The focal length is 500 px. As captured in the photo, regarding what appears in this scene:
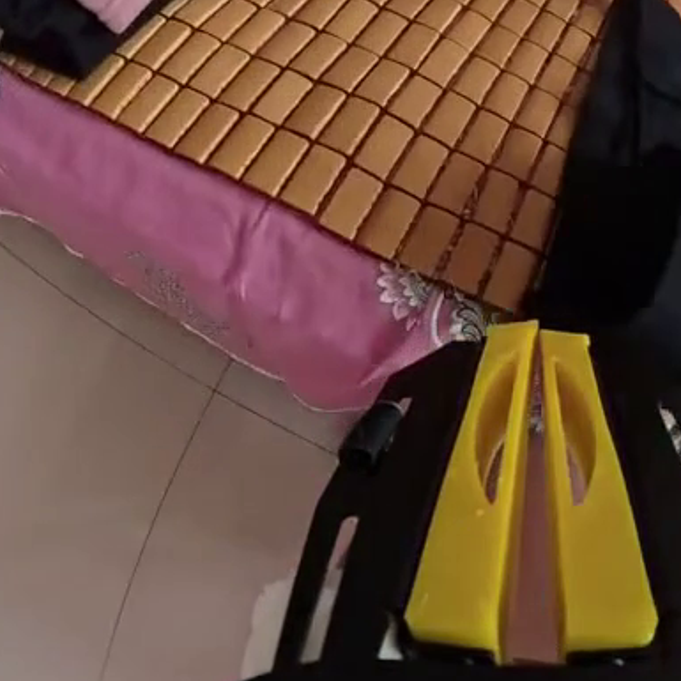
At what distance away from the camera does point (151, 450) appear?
732 millimetres

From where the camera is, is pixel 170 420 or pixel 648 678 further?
pixel 170 420

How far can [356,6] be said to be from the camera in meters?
0.299

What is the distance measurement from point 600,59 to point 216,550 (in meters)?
0.742

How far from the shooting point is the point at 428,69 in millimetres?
286

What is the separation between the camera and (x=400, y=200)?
26.4 centimetres

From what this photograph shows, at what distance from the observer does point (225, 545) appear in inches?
27.66

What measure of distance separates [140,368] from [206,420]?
127mm

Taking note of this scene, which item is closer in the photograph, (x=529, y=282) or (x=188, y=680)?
(x=529, y=282)

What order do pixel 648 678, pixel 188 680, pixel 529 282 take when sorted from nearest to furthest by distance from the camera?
pixel 648 678, pixel 529 282, pixel 188 680

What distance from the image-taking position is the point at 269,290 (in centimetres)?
28.3

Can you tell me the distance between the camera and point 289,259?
27.2 centimetres

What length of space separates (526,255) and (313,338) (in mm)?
126

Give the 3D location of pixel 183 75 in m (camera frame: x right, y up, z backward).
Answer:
(-0.107, 0.154, -0.285)

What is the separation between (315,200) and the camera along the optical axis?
0.262 meters

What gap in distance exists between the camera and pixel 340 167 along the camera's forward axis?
0.875 feet

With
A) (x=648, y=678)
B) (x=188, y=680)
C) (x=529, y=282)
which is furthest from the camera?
(x=188, y=680)

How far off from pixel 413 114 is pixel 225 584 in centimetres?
66.5

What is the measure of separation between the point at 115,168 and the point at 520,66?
263 millimetres

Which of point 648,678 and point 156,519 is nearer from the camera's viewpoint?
point 648,678

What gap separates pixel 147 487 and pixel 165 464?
0.145 feet

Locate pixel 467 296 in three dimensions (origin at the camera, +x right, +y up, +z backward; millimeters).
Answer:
(65, 23, -253)

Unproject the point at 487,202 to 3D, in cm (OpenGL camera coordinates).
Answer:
(7.8, 7.7, -26.3)
